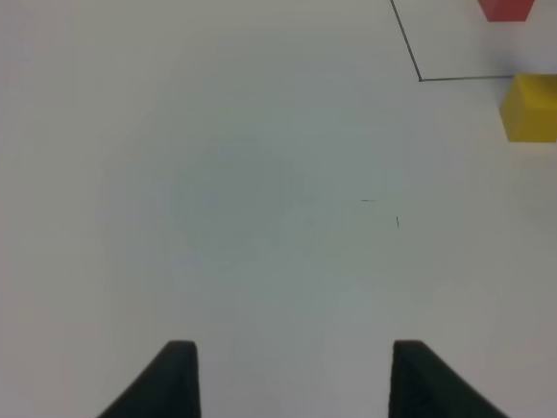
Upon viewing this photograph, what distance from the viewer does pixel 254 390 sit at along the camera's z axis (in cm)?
28.4

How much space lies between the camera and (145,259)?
33.4 centimetres

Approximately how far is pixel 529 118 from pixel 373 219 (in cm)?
13.2

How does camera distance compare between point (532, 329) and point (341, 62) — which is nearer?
point (532, 329)

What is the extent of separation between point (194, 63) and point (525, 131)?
24.8 cm

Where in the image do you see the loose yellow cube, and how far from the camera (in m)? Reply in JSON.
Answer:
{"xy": [538, 107], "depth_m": 0.386}

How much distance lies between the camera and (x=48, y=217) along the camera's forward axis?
353mm

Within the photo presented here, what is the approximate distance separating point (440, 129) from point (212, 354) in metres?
0.23

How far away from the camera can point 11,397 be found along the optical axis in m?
0.28

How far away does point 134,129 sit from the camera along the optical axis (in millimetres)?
407

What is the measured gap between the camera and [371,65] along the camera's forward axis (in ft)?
1.51

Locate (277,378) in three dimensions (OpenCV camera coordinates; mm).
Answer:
(-1, 83, 288)

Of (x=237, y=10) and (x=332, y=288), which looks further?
(x=237, y=10)

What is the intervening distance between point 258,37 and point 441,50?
5.86 inches

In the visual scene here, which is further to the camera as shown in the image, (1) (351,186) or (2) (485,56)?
(2) (485,56)

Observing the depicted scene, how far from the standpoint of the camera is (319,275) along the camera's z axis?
12.96 inches

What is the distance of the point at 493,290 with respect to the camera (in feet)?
1.07

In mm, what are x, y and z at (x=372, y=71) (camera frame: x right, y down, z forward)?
(73, -107, 457)
